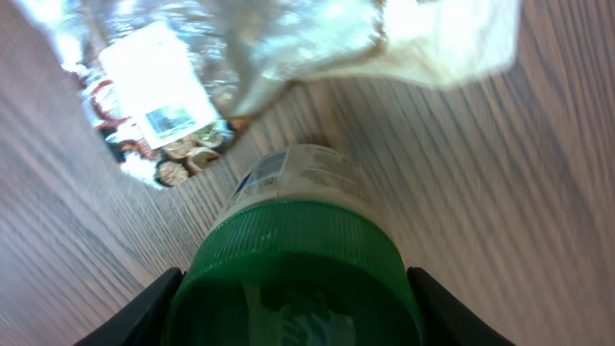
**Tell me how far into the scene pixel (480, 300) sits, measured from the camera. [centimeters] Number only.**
21

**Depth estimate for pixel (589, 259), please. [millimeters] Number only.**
201

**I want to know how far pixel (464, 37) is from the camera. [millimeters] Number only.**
148

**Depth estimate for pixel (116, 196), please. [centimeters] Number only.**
20

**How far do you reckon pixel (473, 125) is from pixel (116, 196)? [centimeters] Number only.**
23

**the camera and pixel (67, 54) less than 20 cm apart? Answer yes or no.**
Yes.

